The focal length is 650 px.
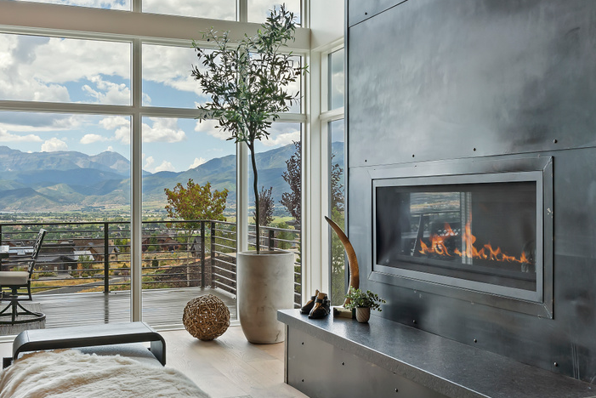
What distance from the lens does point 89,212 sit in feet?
18.3

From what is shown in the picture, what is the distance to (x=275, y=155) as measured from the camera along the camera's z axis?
236 inches

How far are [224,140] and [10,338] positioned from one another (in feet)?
7.84

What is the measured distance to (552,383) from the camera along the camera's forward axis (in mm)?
2360

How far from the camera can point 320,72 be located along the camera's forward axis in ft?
19.7

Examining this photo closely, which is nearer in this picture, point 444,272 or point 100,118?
point 444,272

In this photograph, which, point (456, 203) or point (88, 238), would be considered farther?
point (88, 238)

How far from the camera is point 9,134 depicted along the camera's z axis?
5354 mm

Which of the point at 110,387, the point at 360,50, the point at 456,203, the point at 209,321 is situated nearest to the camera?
the point at 110,387

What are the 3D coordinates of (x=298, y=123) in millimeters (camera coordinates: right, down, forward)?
(2, -706, 6110)

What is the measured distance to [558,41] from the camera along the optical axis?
8.20 feet

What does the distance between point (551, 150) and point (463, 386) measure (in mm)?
972

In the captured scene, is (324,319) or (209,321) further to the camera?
(209,321)

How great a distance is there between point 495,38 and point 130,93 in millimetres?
3624

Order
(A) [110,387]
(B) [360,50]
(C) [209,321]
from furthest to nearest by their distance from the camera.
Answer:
(C) [209,321] → (B) [360,50] → (A) [110,387]

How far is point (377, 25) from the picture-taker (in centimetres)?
383

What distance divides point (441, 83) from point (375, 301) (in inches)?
50.1

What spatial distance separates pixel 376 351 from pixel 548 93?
1360mm

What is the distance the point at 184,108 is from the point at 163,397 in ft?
12.6

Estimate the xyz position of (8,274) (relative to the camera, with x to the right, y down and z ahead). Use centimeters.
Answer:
(-227, 59, 519)

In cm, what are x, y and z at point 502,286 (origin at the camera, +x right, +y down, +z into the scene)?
(89, 38, 280)

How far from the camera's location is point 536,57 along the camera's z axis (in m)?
2.61

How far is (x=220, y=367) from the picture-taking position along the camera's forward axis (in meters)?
4.45
